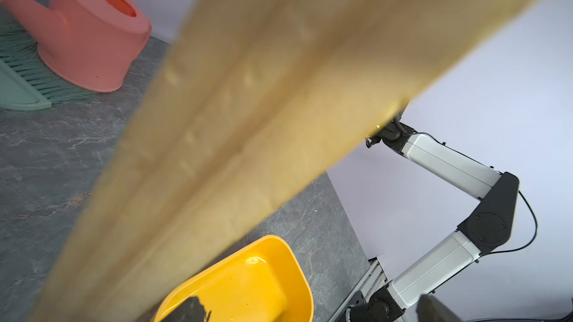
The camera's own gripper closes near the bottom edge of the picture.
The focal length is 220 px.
How big a vertical shift, in the gripper frame, aims the gripper at the pink watering can @ (92, 31) (inches)? Roughly is fine. Leave out the unit. Use signs: + is down. -> -5
How much more forward travel do the fingers need to be level with the pink watering can @ (92, 31) (inches)? Roughly is fine. Leave out the unit. -> 11
Please estimate the fingertips' distance from the yellow tray @ (254, 292). Use inches. Roughly is fine. Leave out the unit. -> 13
Sideways move to line up with the pink watering can @ (92, 31), please. Use inches. Roughly is fine. Leave out the unit. Count right as positive. -> -11
